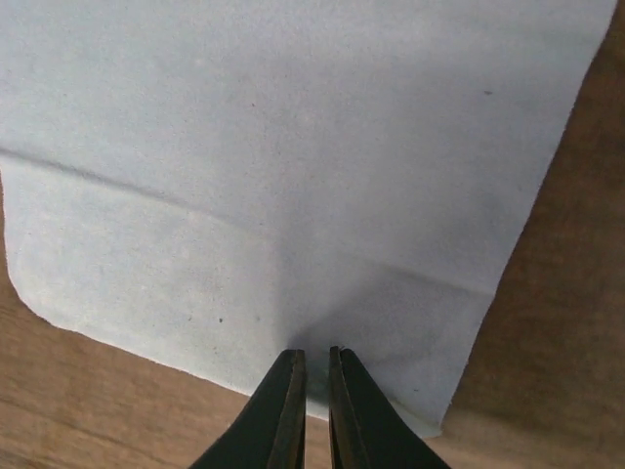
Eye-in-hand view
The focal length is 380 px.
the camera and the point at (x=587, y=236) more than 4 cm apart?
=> yep
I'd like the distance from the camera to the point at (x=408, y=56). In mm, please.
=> Approximately 72 mm.
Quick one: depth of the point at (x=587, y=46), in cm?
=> 6.4 cm, roughly.
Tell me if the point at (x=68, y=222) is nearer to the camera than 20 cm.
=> yep
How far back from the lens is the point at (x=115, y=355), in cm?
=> The depth is 11.6 cm.
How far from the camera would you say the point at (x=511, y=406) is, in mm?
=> The point at (x=511, y=406) sits about 87 mm away.
